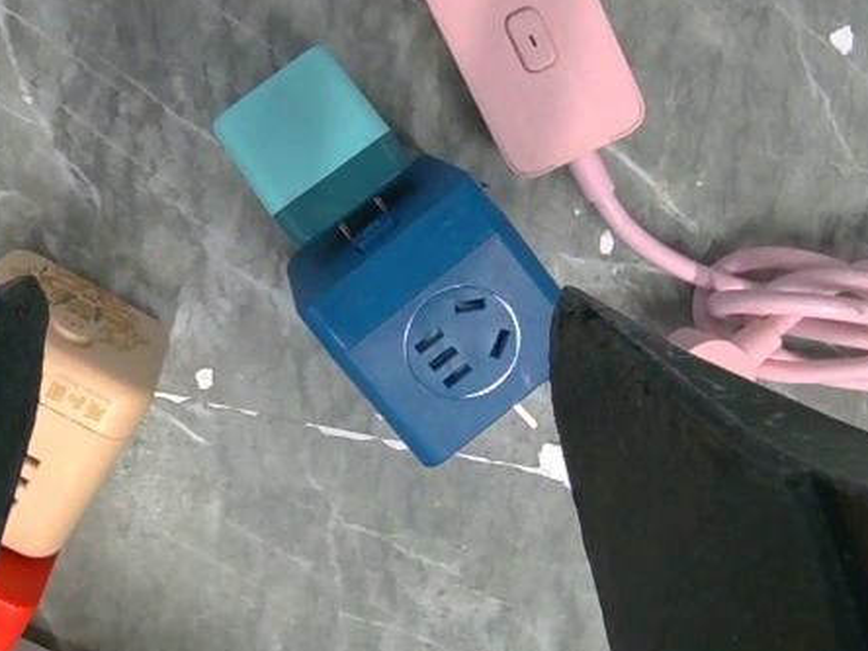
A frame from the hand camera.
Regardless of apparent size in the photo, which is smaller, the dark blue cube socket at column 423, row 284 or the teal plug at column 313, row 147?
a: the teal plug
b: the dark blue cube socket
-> a
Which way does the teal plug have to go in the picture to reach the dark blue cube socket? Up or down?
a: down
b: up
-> a
